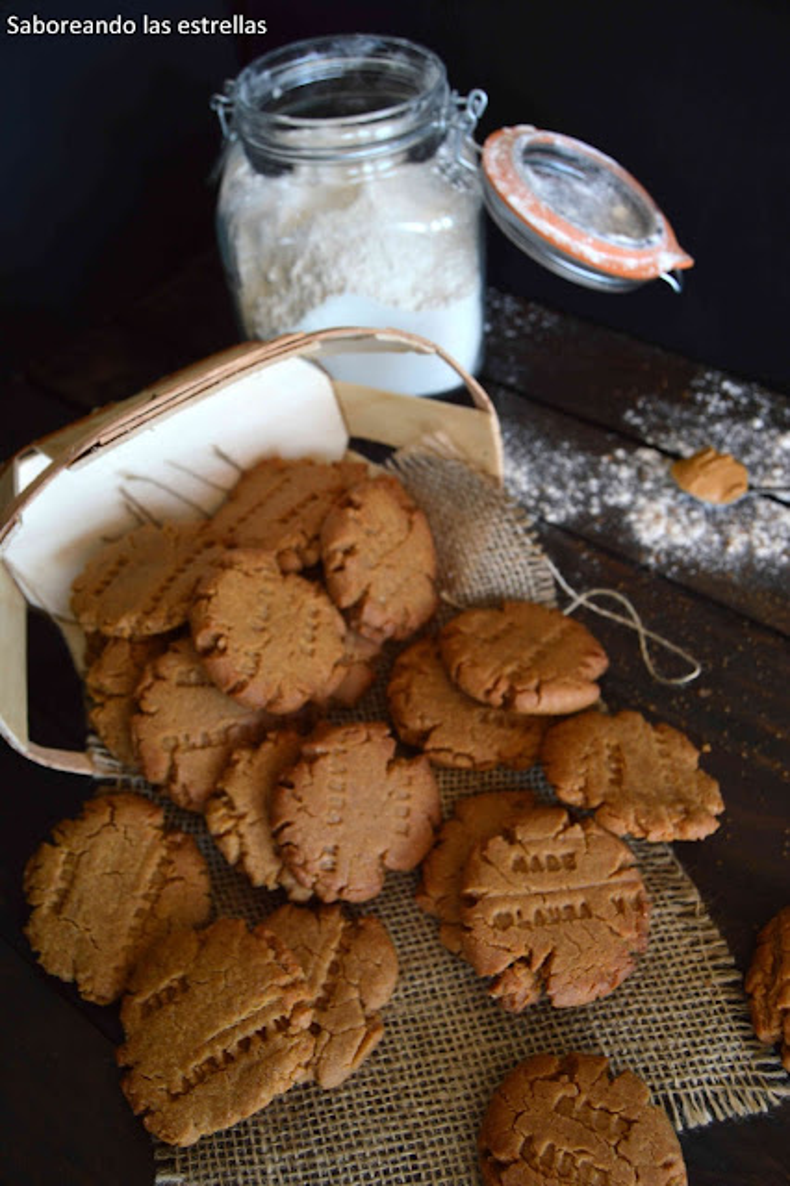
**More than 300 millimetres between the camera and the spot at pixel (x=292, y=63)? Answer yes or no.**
yes

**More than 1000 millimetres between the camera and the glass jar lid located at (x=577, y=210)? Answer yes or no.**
no

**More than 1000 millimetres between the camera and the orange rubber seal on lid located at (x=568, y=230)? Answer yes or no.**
no

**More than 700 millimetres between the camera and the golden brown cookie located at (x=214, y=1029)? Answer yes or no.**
no

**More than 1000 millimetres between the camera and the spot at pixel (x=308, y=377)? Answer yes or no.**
no

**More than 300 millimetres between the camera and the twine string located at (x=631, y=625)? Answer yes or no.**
yes

